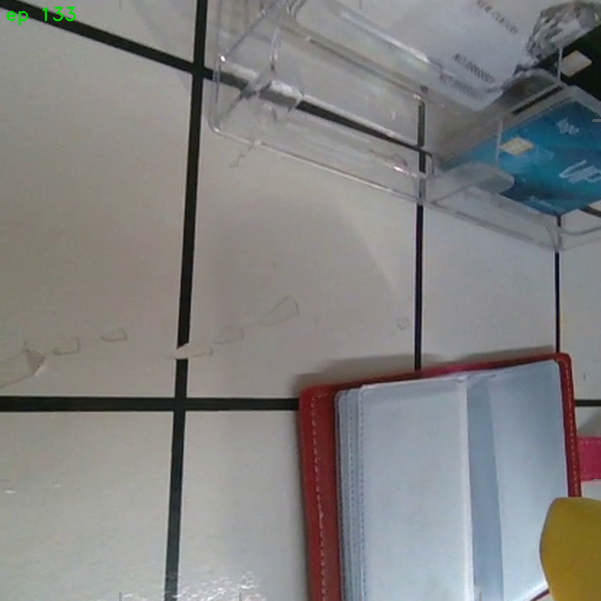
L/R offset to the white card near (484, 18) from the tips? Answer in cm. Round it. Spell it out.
Right by seven centimetres.

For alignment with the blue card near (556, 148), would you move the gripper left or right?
Right.

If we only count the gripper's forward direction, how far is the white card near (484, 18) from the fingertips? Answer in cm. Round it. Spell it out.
Twelve centimetres.

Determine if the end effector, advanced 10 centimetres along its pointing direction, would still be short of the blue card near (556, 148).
Yes.

